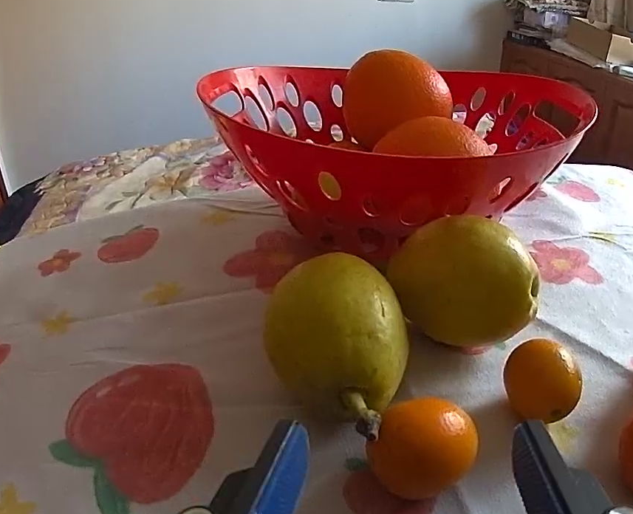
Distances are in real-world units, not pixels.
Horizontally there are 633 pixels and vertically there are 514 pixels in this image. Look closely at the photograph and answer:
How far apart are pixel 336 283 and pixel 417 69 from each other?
0.21 metres

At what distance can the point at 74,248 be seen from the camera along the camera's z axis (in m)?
0.32

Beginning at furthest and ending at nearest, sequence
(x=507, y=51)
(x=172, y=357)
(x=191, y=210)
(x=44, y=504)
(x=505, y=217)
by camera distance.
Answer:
(x=507, y=51), (x=191, y=210), (x=505, y=217), (x=172, y=357), (x=44, y=504)

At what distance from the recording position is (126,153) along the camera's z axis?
4.086ft

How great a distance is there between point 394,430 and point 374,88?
0.24m

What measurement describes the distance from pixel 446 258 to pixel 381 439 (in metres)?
0.08

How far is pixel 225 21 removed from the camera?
1.76 m

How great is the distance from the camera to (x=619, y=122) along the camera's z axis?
1347 millimetres

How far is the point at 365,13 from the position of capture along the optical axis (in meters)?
1.84

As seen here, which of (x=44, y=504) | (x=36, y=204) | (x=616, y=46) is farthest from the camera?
(x=616, y=46)

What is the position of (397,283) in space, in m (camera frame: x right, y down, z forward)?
(0.036, 0.012, 0.197)

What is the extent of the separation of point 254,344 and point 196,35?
1.92 metres

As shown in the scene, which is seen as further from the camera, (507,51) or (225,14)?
(507,51)

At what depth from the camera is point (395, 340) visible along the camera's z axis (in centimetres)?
15.9

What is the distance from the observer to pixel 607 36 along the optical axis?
1333 mm

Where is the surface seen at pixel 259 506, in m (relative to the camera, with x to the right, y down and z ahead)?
(-0.013, 0.049, 0.080)

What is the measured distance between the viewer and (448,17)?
1895 millimetres

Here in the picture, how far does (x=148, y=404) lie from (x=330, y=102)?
27.1 centimetres

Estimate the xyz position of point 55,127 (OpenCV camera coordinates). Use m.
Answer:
(-1.253, -0.628, 1.819)

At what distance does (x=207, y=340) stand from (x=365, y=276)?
97 millimetres

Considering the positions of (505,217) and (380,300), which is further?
(505,217)

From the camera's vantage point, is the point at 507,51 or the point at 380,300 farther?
the point at 507,51

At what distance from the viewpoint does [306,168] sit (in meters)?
0.20
